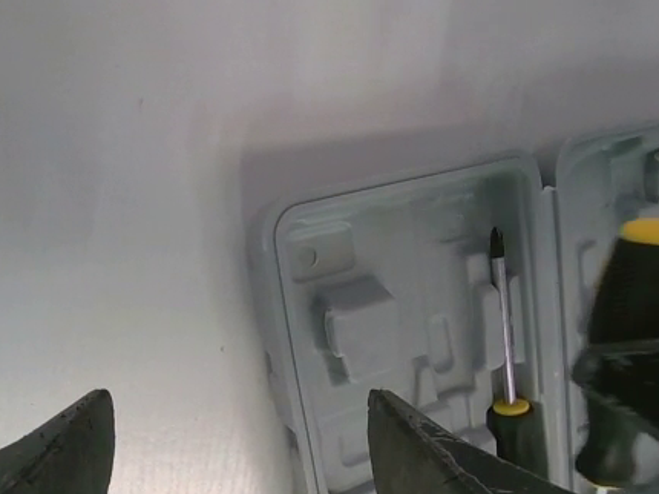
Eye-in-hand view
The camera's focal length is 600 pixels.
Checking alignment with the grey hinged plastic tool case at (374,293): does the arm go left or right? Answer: right
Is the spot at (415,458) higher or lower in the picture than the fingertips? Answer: lower
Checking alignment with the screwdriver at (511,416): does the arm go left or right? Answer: right
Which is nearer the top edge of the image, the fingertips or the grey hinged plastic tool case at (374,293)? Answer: the grey hinged plastic tool case at (374,293)
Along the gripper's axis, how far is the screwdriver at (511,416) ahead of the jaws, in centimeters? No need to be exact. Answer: 5 centimeters
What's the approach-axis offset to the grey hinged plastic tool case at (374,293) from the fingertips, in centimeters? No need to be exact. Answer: 7 centimeters
